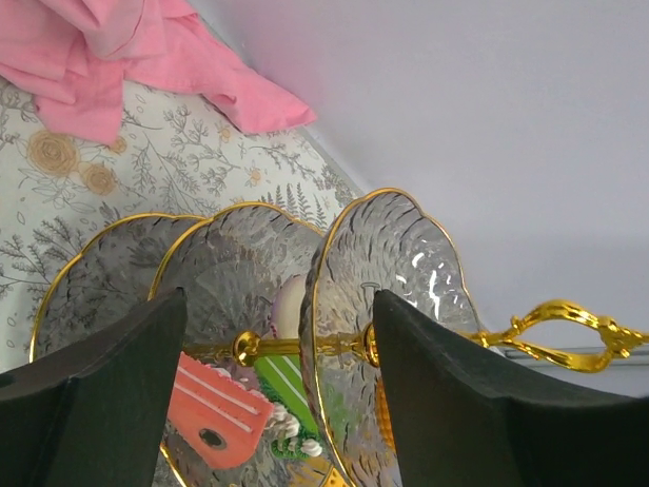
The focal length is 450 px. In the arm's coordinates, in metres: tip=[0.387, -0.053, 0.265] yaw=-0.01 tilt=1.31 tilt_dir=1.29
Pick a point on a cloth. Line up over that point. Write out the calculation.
Cloth: pixel (6, 18)
Where the gripper would land: (30, 345)
Error right in the image: about -0.068 m
Error up in the image: about 0.205 m
Image right, in the arm's axes = (cos(yaw), sin(yaw)) = (cos(-0.01), sin(-0.01)) = (1.000, -0.010)
Image up, in the arm's axes = (-sin(yaw), cos(yaw)) = (0.010, 1.000)
Move = error right * image right + error up * image up = -0.068 * (1.000, -0.010) + 0.205 * (0.010, 1.000) = (-0.066, 0.206) m
Target = tip + move = (0.387, -0.053) + (-0.066, 0.206) = (0.321, 0.153) m
Length of the move = sqrt((-0.066)^2 + 0.206^2) = 0.216 m
Lined up before moving (within 0.02 m)? 0.216 >= 0.02, so no
